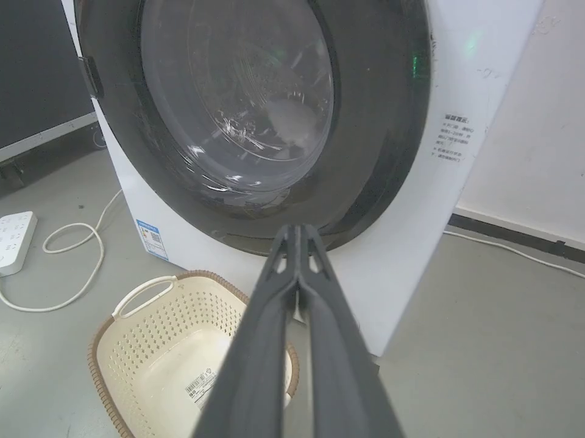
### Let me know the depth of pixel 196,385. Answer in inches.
Approximately 21.3 inches.

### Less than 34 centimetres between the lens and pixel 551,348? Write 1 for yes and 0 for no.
0

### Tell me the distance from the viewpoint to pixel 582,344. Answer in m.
Approximately 0.631 metres.

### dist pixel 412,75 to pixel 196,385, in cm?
Approximately 58.7 centimetres.

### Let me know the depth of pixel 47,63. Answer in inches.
Approximately 36.2 inches.

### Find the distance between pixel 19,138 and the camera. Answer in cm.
Approximately 91.6 centimetres.

